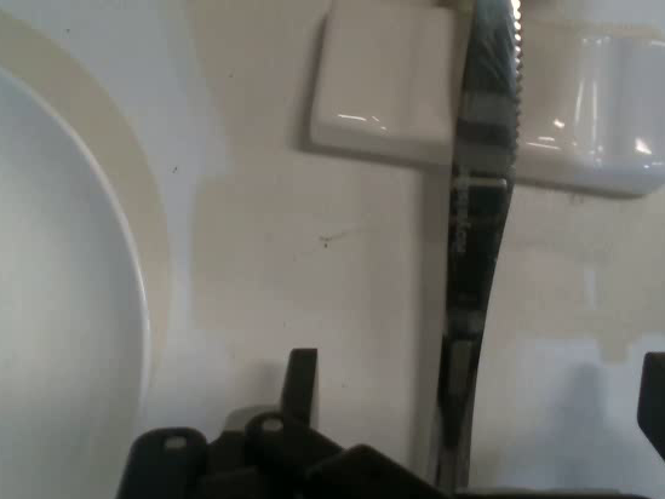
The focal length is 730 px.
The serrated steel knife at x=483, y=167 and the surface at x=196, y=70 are 9cm apart.
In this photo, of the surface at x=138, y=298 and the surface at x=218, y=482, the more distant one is the surface at x=138, y=298.
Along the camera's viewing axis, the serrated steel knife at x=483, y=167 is 20cm out.
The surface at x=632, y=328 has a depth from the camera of 21cm.
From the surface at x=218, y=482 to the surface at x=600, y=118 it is 14cm.
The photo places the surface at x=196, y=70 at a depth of 22cm.
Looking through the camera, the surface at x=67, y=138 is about 20cm away.
